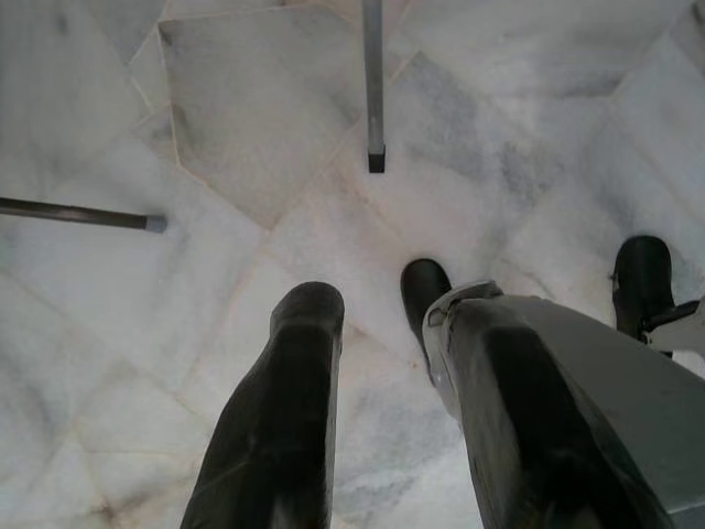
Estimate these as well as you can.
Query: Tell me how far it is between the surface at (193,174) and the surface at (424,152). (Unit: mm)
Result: 337 mm
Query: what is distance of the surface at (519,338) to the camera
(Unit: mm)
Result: 75 mm
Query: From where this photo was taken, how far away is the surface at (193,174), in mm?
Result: 658 mm
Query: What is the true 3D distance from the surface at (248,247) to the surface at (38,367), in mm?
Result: 386 mm
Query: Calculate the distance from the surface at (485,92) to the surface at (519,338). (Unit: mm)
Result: 626 mm
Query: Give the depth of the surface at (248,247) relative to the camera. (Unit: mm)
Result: 658 mm
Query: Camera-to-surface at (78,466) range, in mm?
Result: 703 mm
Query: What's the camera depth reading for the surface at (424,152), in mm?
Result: 633 mm
